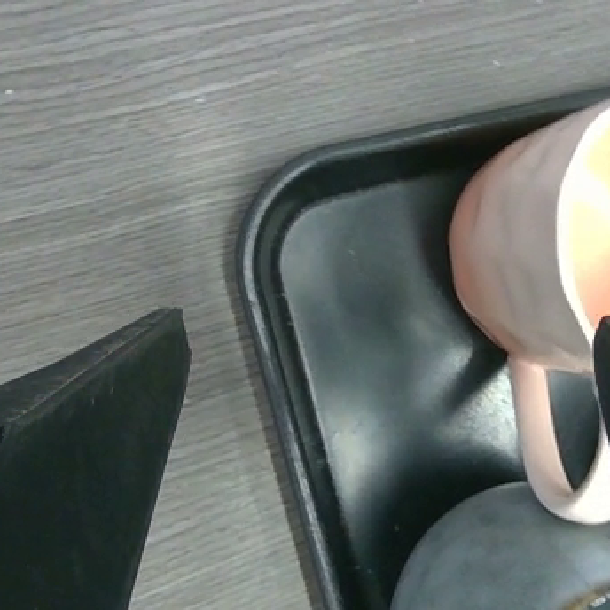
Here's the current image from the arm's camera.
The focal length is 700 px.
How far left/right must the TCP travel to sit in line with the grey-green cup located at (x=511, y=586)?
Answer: right: 3.1 centimeters
